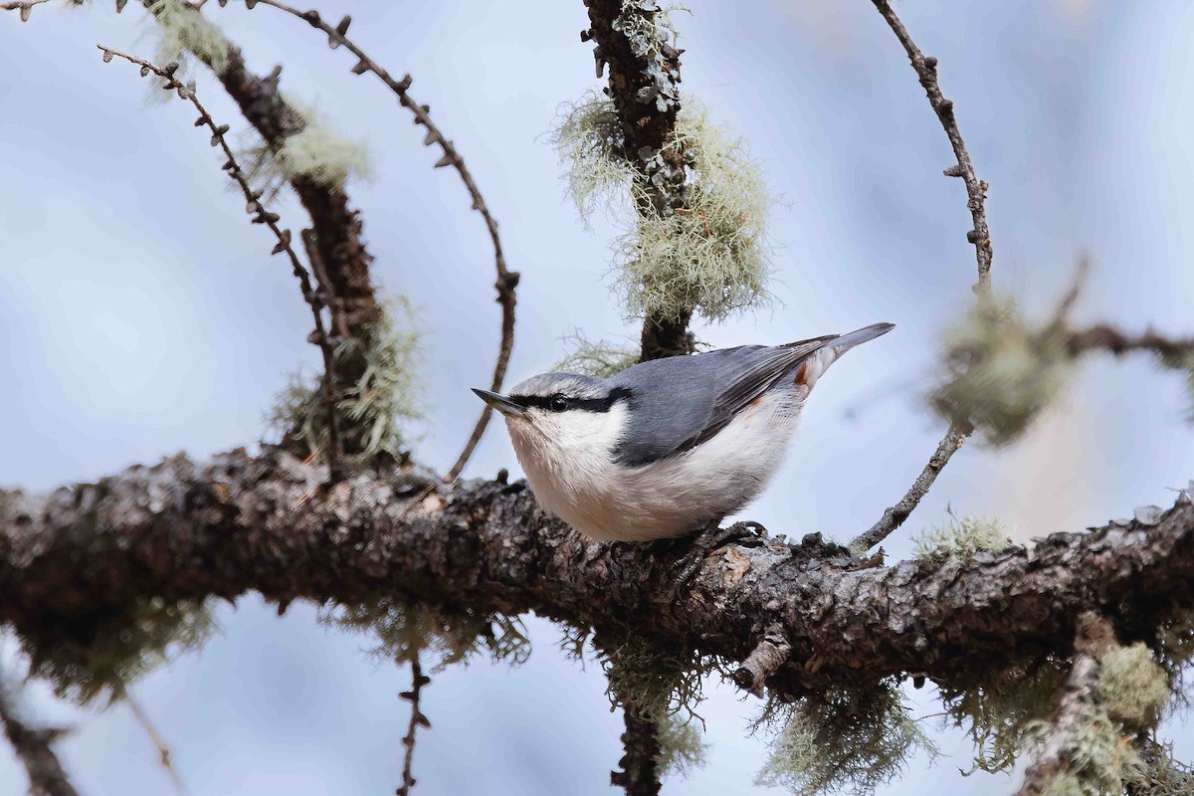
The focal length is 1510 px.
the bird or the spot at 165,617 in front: bird
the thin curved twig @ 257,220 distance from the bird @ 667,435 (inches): 5.2
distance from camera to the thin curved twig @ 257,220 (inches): 16.6
